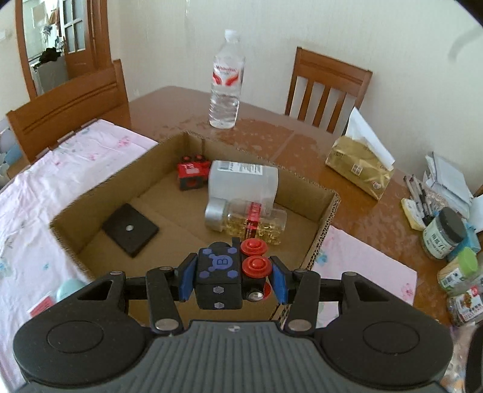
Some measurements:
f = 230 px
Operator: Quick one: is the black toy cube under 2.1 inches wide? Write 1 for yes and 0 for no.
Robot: 1
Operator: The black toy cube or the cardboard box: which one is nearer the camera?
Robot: the black toy cube
